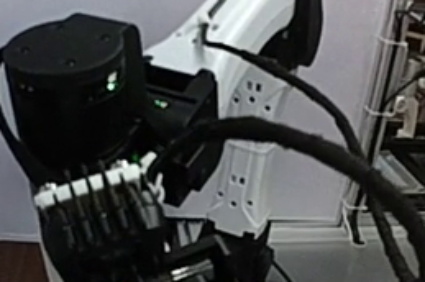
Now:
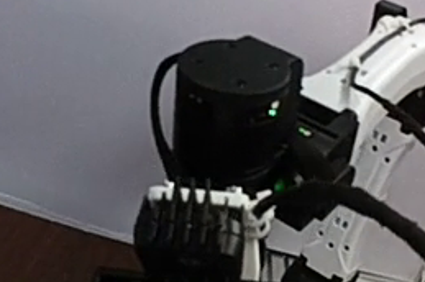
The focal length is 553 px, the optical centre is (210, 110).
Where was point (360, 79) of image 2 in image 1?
[212, 35]
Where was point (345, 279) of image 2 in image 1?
[257, 233]
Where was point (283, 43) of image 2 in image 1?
[150, 12]
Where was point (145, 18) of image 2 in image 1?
[10, 16]
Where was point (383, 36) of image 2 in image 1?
out of view
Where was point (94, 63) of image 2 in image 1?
out of view
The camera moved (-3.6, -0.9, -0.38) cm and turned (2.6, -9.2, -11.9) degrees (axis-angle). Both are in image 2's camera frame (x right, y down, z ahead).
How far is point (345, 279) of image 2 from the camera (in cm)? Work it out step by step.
Match in image 1: (257, 233)
Lens distortion: too large to triangulate
Estimated depth: about 58.8 cm
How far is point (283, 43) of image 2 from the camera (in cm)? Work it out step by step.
Match in image 1: (150, 12)
Lens distortion: small
Without the rotation = (150, 12) rotated by (-2.6, 9.2, 11.9) degrees = (257, 37)
Shift in x = 257 - 283 = -26 px
Pixels from centre = 257 - 210 = 47 px
Depth = (focal length * move right - pixels from centre * move ahead) / shift = (553 * (-3.6) - 47 * (-0.38)) / (-26) = (-1990.8 - (-17.86)) / (-26) = -1972.94 / (-26) = 75.9 cm
